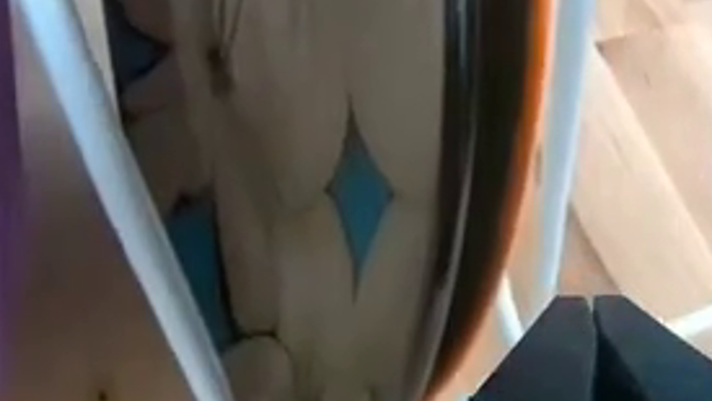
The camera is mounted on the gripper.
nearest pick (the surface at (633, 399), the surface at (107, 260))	the surface at (633, 399)
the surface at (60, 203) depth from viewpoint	275 millimeters
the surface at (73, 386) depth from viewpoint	242 millimeters
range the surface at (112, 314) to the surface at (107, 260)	18 millimeters
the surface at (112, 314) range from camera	253 millimeters
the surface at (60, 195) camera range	276 millimeters
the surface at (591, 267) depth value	248 millimeters
